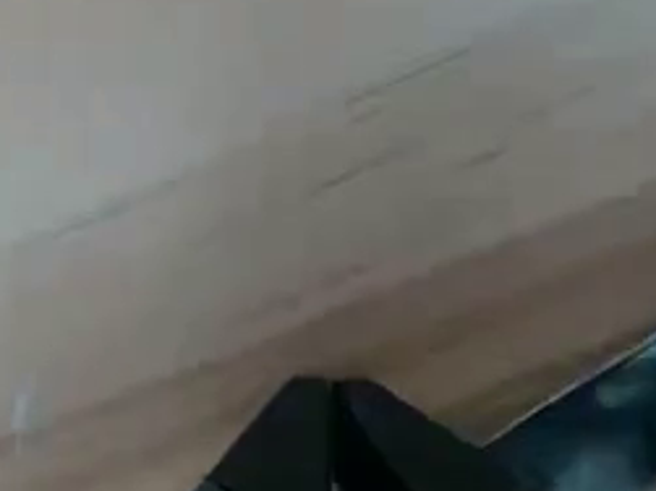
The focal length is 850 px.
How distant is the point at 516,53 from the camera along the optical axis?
9.7cm

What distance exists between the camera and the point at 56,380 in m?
0.103

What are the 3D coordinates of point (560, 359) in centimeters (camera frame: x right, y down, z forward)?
(2.6, 1.3, 9.8)

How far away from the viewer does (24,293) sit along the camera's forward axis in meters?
0.101

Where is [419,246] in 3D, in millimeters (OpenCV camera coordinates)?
(10, 0, 98)

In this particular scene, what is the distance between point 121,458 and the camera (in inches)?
4.09

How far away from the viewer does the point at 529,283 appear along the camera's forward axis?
0.097 metres

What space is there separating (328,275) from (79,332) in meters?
0.031

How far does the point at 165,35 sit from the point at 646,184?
5.7cm

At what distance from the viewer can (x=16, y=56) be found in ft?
0.321

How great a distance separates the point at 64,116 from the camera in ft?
0.323

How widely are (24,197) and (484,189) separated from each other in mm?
54

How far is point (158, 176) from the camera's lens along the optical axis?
9.9 cm

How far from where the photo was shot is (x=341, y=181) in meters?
0.100

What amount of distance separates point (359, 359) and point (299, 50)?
0.036 meters

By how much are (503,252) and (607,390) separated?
20 millimetres

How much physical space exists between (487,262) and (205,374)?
3.6 cm

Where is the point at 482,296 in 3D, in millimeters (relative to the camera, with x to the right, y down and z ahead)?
(17, 6, 98)
